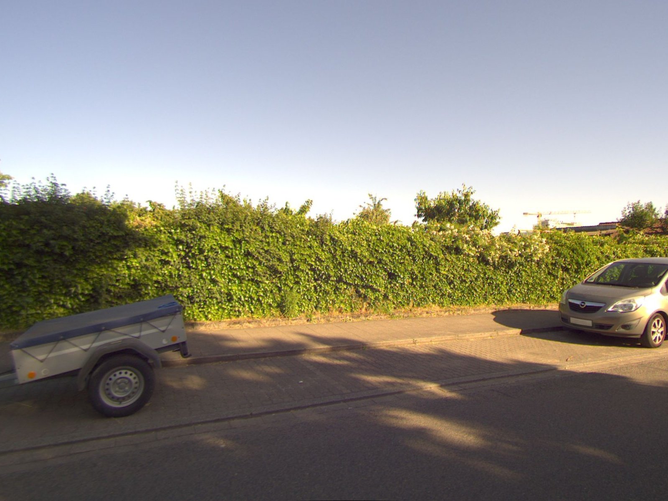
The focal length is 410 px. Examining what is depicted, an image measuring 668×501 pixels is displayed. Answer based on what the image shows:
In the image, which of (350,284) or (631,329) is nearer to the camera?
(631,329)

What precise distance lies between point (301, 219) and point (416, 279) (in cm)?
319

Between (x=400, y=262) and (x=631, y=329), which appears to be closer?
(x=631, y=329)

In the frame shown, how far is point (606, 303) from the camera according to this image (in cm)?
723

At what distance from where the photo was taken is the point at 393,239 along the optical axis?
960cm

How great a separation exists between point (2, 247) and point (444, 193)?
18278 millimetres

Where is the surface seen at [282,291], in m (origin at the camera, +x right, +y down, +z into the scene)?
(-1.06, 0.80, 8.42)

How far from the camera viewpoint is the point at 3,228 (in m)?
6.64

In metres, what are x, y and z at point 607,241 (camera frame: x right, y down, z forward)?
(8.93, -0.29, 13.09)

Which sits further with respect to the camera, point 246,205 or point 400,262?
point 400,262

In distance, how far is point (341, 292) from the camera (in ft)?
29.7

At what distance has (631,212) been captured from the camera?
55.3 feet

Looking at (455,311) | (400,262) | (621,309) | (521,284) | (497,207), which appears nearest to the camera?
(621,309)

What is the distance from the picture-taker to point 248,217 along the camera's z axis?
8.18 meters

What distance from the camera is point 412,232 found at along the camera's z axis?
9885 millimetres

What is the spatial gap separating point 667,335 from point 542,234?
5304mm

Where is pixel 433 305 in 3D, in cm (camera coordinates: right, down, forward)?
(234, 123, 952)

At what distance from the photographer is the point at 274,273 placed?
28.0 feet

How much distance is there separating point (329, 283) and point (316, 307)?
0.74 metres

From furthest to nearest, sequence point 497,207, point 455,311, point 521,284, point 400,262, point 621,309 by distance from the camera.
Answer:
point 497,207 → point 521,284 → point 400,262 → point 455,311 → point 621,309

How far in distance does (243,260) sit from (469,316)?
4686 mm

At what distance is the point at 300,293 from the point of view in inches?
341

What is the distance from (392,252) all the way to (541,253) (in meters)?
5.20
